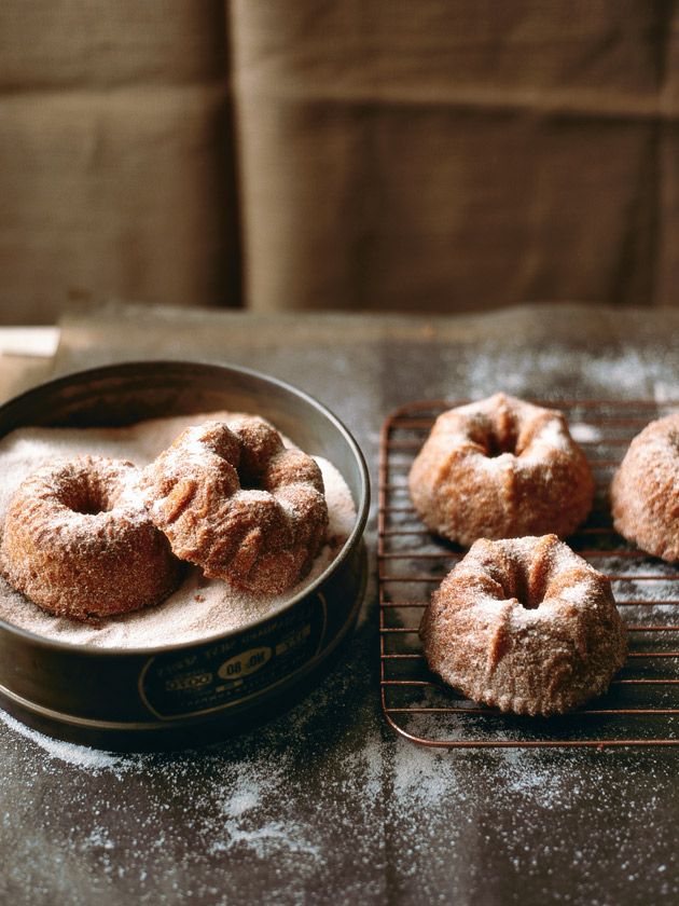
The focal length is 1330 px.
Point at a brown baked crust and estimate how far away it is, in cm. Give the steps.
Location: (524, 628)
Opposite edges: (427, 608), (625, 645)
Size in the image = √((625 − 427)² + (645 − 608)²) = 201 px
Actual size ≈ 9.3 cm
Depth = focal length × actual size / size in the image = 1330 × 9.3 / 201 = 61.5 cm
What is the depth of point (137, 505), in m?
0.625
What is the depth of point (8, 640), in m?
0.576
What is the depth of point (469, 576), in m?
0.630
